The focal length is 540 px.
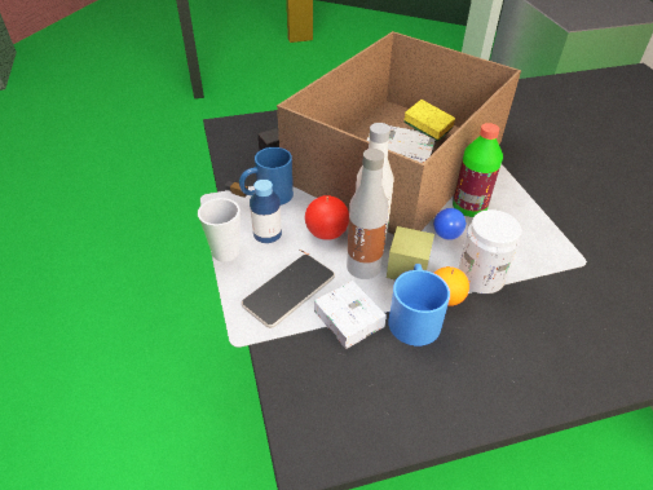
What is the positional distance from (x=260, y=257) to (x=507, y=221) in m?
0.411

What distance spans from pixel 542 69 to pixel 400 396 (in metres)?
2.303

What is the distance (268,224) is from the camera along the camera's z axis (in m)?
0.927

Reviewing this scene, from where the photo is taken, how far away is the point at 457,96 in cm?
118.9

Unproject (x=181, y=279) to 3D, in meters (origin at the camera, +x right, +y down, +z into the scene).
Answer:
(-0.550, 0.132, 2.038)

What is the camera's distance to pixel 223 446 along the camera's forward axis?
62.00 inches

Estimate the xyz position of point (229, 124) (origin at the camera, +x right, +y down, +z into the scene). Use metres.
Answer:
(-0.223, -0.276, 1.236)

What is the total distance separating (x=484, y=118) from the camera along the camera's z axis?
3.299ft

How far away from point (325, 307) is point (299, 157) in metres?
0.328

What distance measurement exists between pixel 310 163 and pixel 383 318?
345mm

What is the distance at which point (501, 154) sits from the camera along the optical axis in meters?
0.940

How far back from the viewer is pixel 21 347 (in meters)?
1.814

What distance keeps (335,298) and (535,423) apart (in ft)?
1.086

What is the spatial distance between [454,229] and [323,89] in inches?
15.09

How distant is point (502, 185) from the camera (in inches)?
42.72

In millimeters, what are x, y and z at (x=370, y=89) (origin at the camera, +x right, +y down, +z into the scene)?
(100, -352, 1221)

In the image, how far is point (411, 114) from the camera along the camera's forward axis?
116.8 cm

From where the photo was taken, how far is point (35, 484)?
4.895ft
